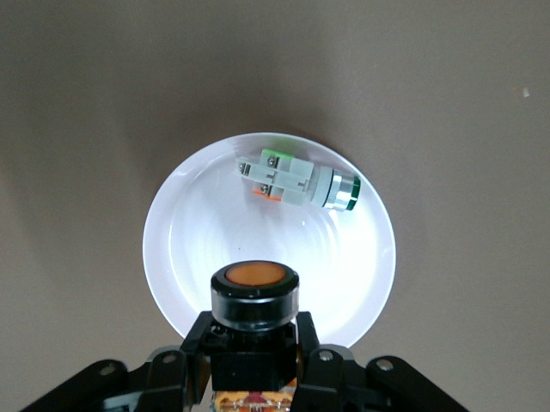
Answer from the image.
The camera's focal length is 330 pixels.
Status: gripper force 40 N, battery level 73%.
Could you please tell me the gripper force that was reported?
40 N
Checking: how far is the orange switch seen at (x=253, y=295) from my camera right now in m? Just the number.
0.119
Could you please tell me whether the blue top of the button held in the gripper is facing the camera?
The top is orange, not blue.
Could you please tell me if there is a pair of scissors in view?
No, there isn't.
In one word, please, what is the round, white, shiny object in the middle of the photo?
Plate
